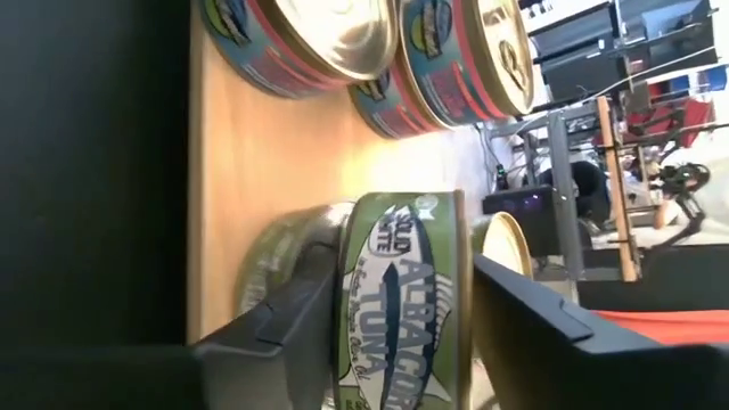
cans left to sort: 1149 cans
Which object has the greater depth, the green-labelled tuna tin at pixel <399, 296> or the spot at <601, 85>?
spot at <601, 85>
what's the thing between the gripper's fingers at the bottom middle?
a can of albacore tuna
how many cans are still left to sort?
1149 cans
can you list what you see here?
green tuna cans, blue and red cans, a wooden surface, dark gripper fingers and a messy room with some equipment.
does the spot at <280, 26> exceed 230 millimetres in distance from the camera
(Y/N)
N.
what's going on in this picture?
a gripper is holding a green-labelled can of albacore tuna by a wooden surface with more cans on it, and there's a cluttered room behind.
